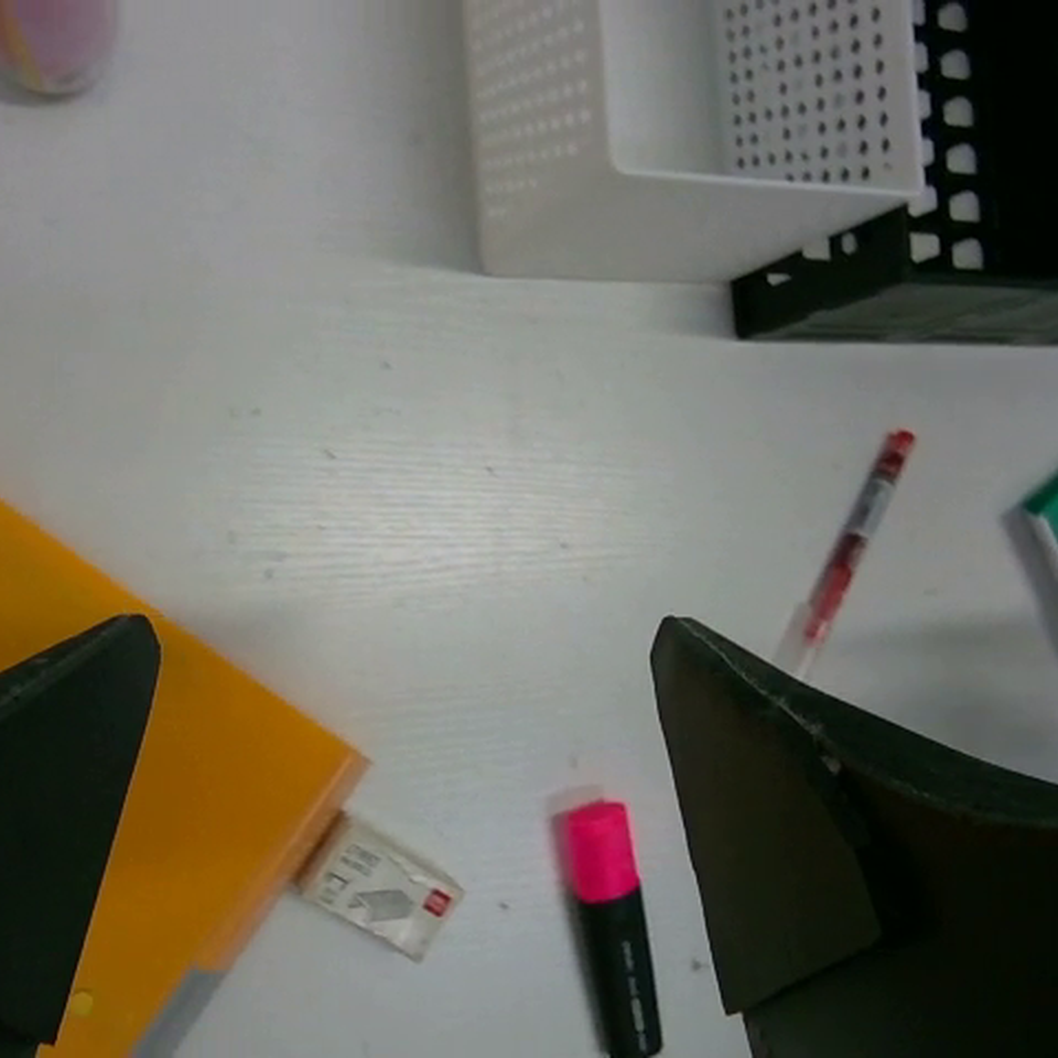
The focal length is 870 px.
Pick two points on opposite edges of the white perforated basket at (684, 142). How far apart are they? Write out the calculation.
Physical size ≈ 15.2 cm
Opposite edges: (474, 141), (920, 141)
Size in the image = 920 - 474 = 446 px
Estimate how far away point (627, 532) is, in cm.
35.5
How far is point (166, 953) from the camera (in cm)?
27.9
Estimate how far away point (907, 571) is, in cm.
40.3
